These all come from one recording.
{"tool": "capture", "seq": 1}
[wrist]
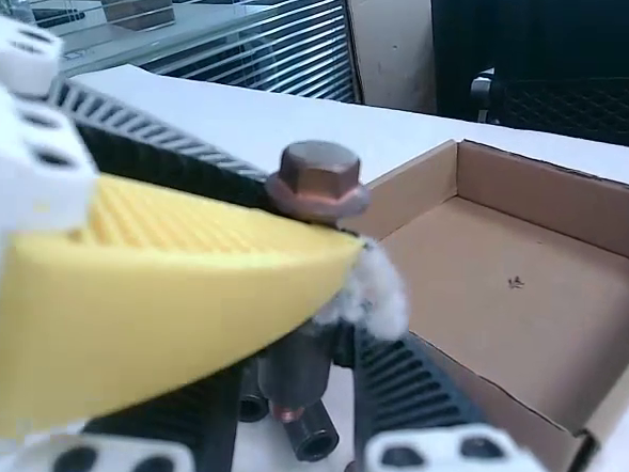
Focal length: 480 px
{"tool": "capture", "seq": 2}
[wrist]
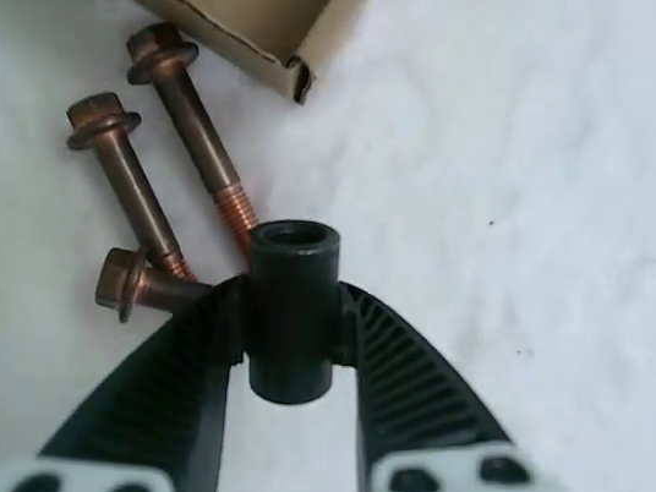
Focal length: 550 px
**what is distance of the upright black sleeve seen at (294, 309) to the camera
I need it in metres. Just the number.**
0.113

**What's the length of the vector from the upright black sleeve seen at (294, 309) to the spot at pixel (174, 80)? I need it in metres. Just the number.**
0.074

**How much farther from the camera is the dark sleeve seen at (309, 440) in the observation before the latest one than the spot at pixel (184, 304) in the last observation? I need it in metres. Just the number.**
0.035

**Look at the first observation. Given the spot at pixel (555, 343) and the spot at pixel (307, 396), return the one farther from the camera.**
spot at pixel (555, 343)

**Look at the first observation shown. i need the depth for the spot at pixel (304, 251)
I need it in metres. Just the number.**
0.077

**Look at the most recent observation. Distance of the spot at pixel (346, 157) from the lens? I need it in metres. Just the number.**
0.162

